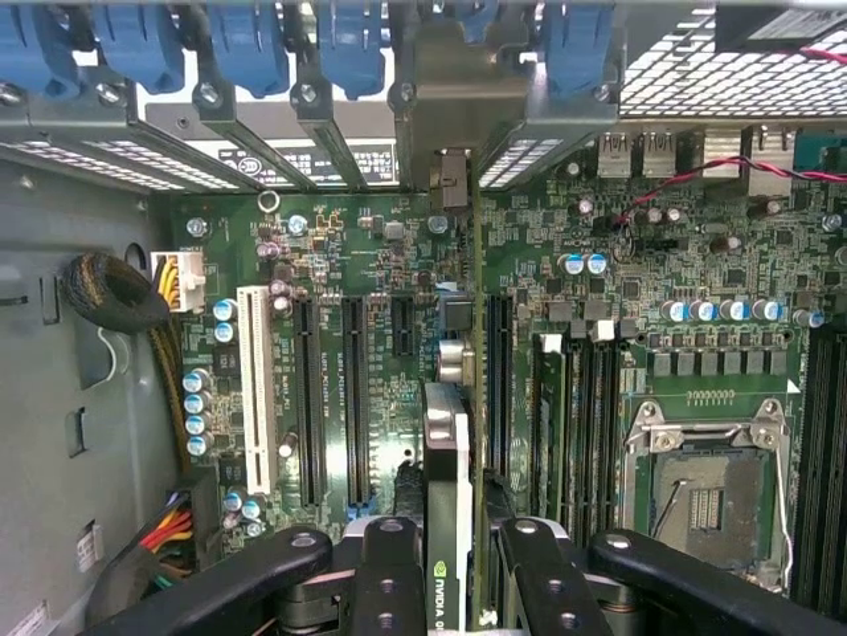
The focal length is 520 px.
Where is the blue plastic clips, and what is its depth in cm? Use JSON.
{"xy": [253, 40], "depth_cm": 9.1}
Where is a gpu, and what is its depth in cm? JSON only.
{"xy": [449, 464], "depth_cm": 13.6}
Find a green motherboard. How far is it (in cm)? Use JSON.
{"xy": [662, 293], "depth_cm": 22.5}
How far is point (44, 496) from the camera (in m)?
0.150
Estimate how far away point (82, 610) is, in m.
0.164
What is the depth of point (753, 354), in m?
0.226
